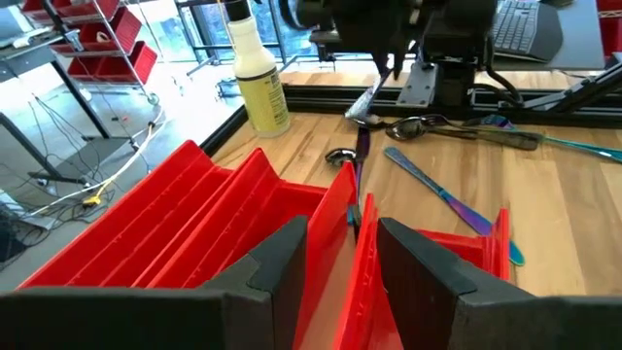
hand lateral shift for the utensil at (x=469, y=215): right by 0.163 meters
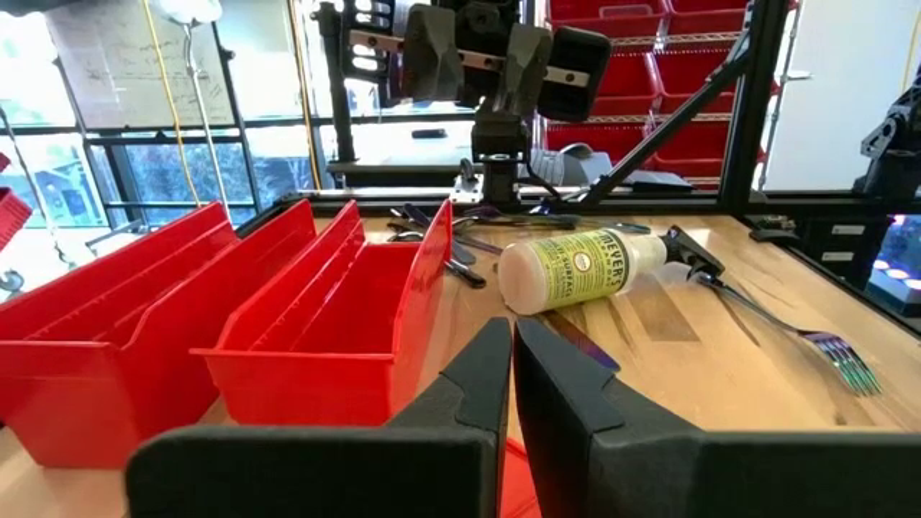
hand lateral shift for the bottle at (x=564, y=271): right by 0.083 meters
